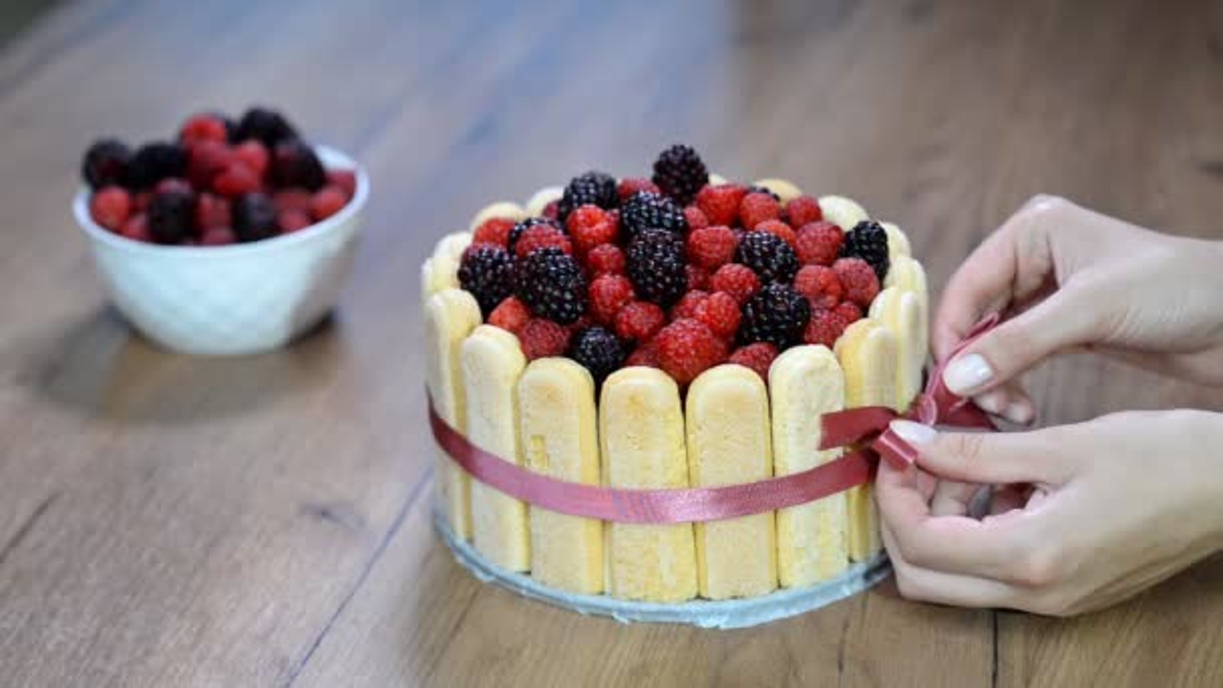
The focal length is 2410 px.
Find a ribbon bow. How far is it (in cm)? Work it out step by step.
Position in the image: (918, 413)
Endpoints: (819, 447), (996, 324)
Span in pixels = √((996 - 819)² + (447 - 324)²) = 216 px
True span ≈ 7.3 cm
Distance from the camera = focal length · true span / span in pixels = 2410 · 7.3 / 216 = 81.4 cm
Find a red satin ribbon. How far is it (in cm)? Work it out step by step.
Position in the image: (731, 493)
Endpoints: (465, 469), (992, 425)
Span in pixels = √((992 - 465)² + (469 - 425)²) = 529 px
True span ≈ 17.9 cm
Distance from the camera = focal length · true span / span in pixels = 2410 · 17.9 / 529 = 81.5 cm
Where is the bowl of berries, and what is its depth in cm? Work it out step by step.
Position in the image: (222, 232)
Endpoints: (81, 228), (359, 232)
Span in pixels = √((359 - 81)² + (232 - 228)²) = 278 px
True span ≈ 11.6 cm
Distance from the camera = focal length · true span / span in pixels = 2410 · 11.6 / 278 = 100.6 cm
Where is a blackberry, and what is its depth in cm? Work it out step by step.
Position in the image: (552, 284)
Endpoints: (526, 258), (580, 316)
Span in pixels = √((580 - 526)² + (316 - 258)²) = 79 px
True span ≈ 2.7 cm
Distance from the camera = focal length · true span / span in pixels = 2410 · 2.7 / 79 = 82.4 cm
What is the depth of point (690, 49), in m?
1.319
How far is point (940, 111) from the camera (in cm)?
122.8
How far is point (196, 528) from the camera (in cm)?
90.5
